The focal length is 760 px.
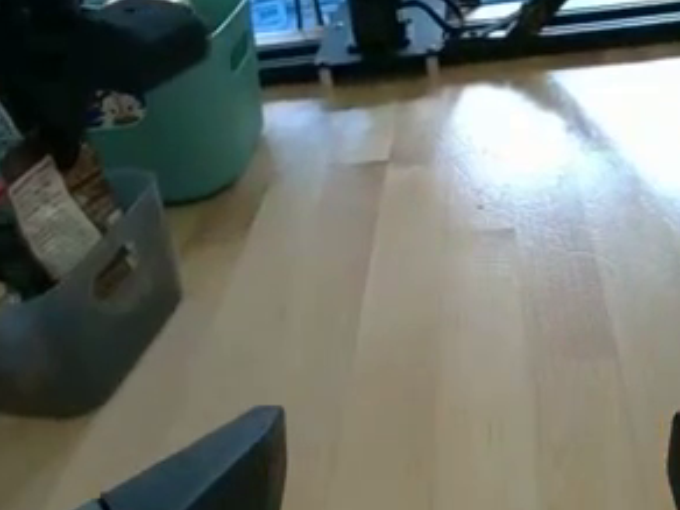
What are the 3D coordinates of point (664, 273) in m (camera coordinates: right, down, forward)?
(0.191, 0.011, 0.427)

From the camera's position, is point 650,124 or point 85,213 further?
point 650,124

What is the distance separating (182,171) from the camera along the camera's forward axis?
1.963 ft

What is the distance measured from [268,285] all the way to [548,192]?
8.09 inches

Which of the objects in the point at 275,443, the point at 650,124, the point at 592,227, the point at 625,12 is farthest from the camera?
the point at 625,12

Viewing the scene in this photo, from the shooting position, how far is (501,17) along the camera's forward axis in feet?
2.538

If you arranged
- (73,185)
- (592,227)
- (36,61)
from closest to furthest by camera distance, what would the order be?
(36,61)
(73,185)
(592,227)

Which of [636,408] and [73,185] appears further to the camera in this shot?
[73,185]

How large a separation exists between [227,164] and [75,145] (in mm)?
196

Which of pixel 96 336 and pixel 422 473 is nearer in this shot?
pixel 422 473

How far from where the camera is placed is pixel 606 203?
501mm

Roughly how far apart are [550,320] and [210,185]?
31.1 centimetres

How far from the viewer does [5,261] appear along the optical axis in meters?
0.445

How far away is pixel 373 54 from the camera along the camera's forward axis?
0.750 m

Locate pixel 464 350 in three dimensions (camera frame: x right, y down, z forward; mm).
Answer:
(69, 52, 406)

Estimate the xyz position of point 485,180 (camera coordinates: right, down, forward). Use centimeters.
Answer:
(10.8, -5.5, 55.5)

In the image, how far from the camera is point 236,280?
505 millimetres

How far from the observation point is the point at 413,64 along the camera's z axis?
747mm

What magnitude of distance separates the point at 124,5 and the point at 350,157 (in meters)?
0.270

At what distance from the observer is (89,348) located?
1.346ft

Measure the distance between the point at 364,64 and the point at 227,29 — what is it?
201 mm

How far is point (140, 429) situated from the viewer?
1.323ft

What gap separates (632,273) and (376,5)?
0.417 metres
